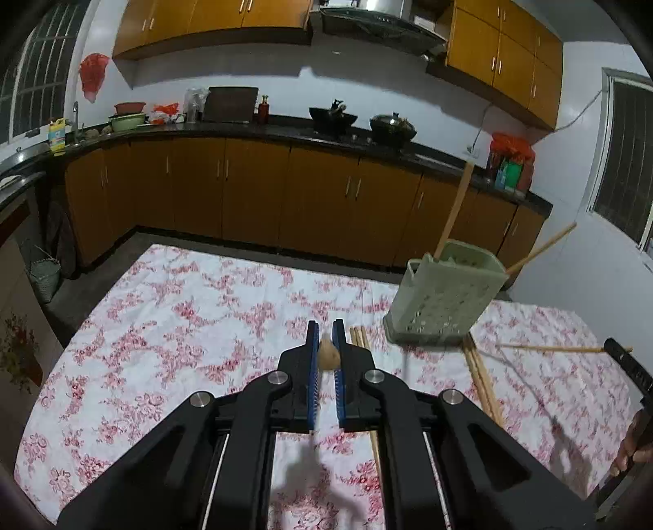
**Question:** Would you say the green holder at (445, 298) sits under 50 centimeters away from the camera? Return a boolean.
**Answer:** True

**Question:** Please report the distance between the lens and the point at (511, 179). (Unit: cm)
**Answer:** 158 centimeters.

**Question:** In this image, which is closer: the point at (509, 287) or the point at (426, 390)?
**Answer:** The point at (426, 390).

